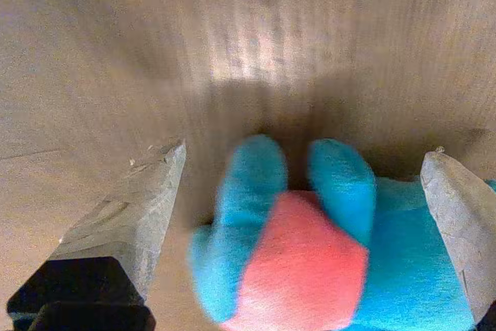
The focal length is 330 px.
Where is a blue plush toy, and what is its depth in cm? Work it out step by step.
Pixel: (325, 261)
Edges: (330, 330), (336, 141)
Span in pixels = √((336 − 330)² + (330 − 141)²) = 189 px
Real span ≈ 8.5 cm
Depth = focal length × real span ÷ span in pixels = 330 × 8.5 ÷ 189 = 14.8 cm
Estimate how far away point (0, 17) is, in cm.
10.4
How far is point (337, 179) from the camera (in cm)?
13.9
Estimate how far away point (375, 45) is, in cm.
14.1
